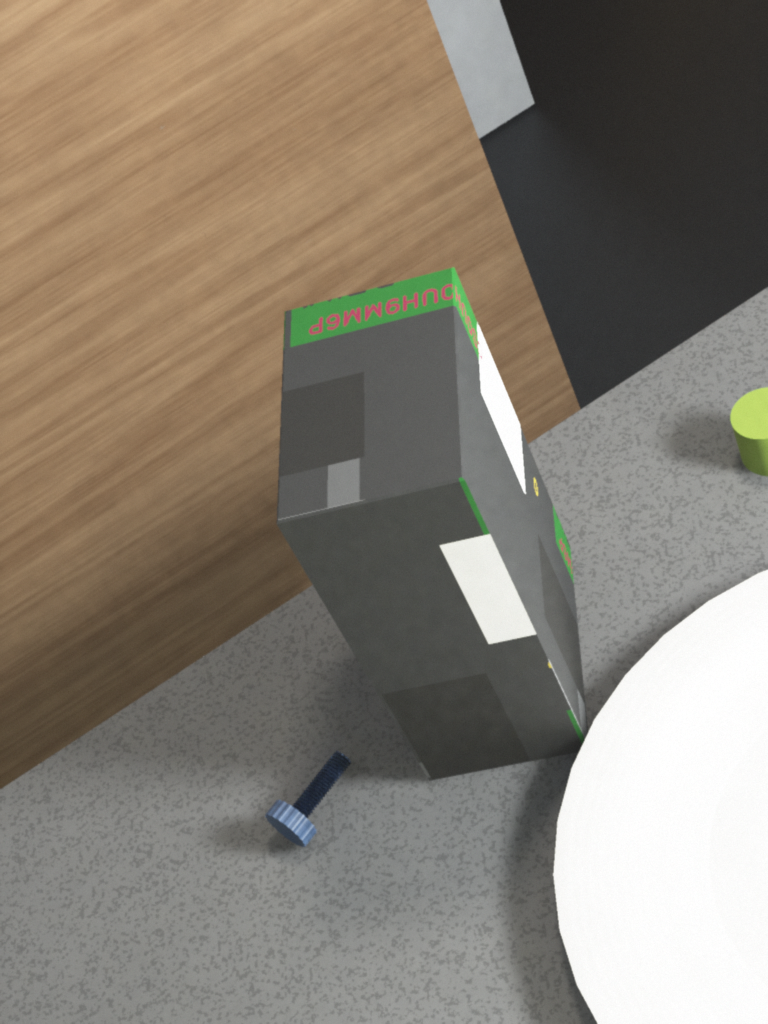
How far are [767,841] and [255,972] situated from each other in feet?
0.622

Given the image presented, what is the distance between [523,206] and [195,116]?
0.945 metres

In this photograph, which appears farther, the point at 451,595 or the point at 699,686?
the point at 699,686

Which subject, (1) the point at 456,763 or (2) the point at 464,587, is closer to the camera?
(2) the point at 464,587

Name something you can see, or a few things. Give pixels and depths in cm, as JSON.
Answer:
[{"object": "bolt", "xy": [307, 802], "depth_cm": 69.8}]

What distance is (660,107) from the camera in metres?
1.974

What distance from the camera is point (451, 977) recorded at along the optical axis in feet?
2.122

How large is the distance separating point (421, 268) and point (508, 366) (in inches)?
4.66

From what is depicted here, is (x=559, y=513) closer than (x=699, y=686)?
No

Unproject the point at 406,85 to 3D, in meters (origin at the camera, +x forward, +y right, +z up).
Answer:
(1.092, 0.013, 0.250)

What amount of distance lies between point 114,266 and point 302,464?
1.662ft

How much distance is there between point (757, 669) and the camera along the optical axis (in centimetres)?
67.3

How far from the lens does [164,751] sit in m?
0.753

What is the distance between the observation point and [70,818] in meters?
0.747

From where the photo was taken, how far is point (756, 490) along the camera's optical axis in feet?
2.420

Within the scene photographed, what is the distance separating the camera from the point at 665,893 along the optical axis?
0.630m

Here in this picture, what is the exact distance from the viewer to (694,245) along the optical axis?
5.985ft

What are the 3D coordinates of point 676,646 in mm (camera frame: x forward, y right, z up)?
(686, 108, -50)
